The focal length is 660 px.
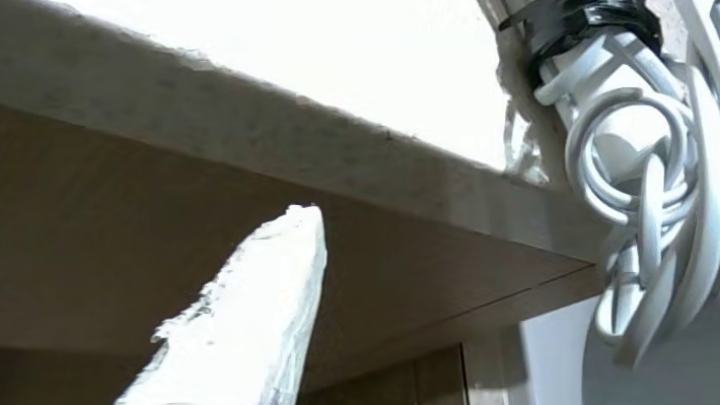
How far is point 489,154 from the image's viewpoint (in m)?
0.20

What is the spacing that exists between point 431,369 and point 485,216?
0.35 metres

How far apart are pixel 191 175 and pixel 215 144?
0.094ft

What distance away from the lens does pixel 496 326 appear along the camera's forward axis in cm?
46.9

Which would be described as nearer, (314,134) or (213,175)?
(314,134)

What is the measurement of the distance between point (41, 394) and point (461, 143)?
594mm

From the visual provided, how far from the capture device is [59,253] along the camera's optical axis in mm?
286

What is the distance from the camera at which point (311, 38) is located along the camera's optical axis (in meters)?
0.18

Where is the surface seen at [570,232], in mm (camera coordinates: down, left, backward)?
(12, -84, -252)

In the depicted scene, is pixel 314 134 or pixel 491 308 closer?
pixel 314 134

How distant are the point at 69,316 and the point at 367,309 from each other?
15.9 cm

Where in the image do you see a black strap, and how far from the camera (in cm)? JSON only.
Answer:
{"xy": [581, 15], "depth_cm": 19.1}

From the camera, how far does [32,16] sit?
0.496ft

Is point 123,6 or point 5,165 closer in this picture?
point 123,6

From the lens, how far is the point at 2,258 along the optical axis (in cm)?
29.3

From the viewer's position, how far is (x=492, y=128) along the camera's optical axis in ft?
0.68

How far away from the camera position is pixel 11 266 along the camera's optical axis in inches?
11.83

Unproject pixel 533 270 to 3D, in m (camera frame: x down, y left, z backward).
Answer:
(0.037, -0.095, -0.349)
